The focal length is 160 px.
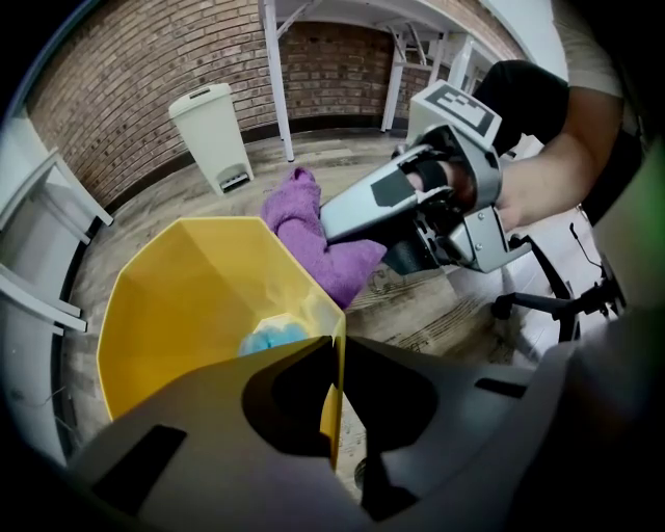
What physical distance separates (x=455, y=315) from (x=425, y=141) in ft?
1.428

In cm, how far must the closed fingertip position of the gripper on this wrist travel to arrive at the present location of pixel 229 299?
15.0

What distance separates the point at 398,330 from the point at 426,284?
15.2 centimetres

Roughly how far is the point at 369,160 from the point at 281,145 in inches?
20.75

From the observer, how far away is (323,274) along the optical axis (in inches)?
3.99

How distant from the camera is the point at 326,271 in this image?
10.1cm

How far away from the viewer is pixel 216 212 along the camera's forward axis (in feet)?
1.686

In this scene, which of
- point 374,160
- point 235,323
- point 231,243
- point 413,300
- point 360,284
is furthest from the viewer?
point 374,160

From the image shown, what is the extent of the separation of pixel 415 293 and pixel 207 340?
0.433 meters

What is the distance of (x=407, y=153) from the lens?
0.084 m

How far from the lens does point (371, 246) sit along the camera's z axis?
11.1 centimetres

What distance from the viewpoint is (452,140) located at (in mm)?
72

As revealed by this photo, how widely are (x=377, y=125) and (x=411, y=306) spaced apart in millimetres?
1331

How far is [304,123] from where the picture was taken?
2.788ft

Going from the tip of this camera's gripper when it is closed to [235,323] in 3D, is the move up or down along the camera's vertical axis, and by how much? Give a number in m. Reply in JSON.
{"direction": "down", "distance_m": 0.032}

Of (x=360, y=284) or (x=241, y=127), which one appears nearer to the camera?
(x=360, y=284)

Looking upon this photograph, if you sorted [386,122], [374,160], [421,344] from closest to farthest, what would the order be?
[421,344], [374,160], [386,122]

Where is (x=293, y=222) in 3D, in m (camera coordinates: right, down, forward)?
(-0.025, -0.025, 0.096)

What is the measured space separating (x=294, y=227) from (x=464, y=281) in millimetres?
519

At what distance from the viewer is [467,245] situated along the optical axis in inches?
3.70

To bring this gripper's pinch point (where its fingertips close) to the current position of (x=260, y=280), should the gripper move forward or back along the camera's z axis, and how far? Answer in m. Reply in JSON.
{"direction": "forward", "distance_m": 0.068}

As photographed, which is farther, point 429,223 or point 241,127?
point 241,127

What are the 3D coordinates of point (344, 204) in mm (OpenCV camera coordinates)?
(7, -37, 98)

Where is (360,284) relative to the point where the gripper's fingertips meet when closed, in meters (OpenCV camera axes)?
(0.011, -0.037, -0.001)

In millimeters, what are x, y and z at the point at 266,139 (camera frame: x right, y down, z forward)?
(-444, -815, 841)

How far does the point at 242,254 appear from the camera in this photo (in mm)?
148

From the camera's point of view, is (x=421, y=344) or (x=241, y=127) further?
(x=241, y=127)
